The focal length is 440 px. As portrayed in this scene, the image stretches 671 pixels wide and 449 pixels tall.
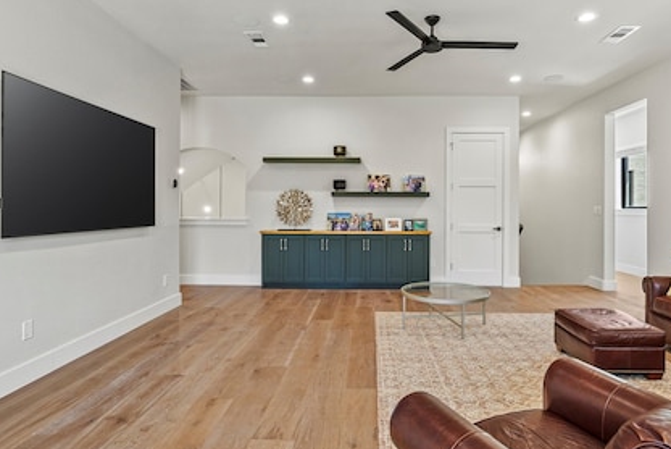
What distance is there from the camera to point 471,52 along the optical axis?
4.49m

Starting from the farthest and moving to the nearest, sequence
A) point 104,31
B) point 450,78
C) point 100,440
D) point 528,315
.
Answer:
point 450,78
point 528,315
point 104,31
point 100,440

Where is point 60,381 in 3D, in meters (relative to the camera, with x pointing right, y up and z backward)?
(-1.84, -1.05, -3.09)

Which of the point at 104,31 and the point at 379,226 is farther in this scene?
the point at 379,226

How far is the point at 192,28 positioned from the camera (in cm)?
408

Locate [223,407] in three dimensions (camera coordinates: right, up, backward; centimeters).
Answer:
(-65, -107, -264)

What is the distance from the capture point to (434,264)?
6461 mm

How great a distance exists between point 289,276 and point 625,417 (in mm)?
5188

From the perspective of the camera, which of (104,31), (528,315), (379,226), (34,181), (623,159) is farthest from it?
(623,159)

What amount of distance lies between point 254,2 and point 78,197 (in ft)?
6.74

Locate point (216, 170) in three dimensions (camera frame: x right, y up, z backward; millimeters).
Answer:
(-1805, 846, -6824)

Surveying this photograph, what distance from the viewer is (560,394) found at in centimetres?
155

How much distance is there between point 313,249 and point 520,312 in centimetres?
284

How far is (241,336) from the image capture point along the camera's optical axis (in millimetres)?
4041

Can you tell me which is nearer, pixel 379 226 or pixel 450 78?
pixel 450 78

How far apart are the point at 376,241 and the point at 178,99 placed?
3.13 m

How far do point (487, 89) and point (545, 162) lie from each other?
2.69 metres

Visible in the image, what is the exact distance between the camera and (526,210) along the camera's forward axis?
337 inches

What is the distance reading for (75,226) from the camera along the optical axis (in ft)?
11.1

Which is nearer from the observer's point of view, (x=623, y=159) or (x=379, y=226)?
(x=379, y=226)

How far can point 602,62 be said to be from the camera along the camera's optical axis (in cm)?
476

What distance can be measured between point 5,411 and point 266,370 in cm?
151

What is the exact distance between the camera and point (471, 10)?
3.55m
